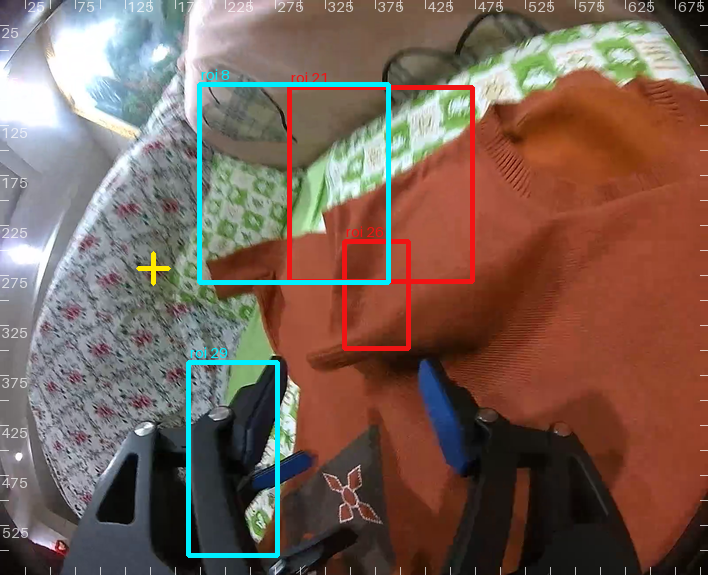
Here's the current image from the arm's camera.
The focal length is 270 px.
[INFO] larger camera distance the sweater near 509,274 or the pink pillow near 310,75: The pink pillow
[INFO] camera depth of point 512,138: 129 mm
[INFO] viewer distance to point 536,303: 109 mm
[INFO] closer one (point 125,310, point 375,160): Point 375,160
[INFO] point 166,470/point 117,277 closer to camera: Point 166,470
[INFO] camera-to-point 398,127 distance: 250 mm
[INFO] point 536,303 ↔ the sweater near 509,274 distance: 20 mm
